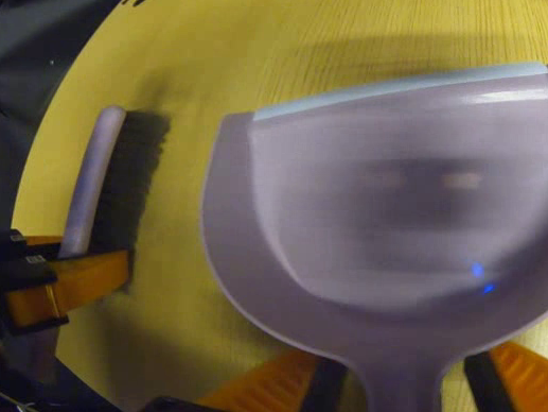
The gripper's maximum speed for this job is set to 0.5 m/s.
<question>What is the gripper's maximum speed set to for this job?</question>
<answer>The gripper's maximum speed is set to 0.5 m/s.</answer>
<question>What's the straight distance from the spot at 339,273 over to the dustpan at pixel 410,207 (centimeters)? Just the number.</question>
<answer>4.5</answer>
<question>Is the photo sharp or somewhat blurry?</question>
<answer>The photo is somewhat blurry, with soft details.</answer>
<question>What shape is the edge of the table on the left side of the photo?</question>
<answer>The table's edge is curved.</answer>
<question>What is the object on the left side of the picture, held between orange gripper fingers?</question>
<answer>A brush with dark bristles</answer>
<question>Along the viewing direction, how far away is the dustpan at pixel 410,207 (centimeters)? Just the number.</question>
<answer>13.4</answer>
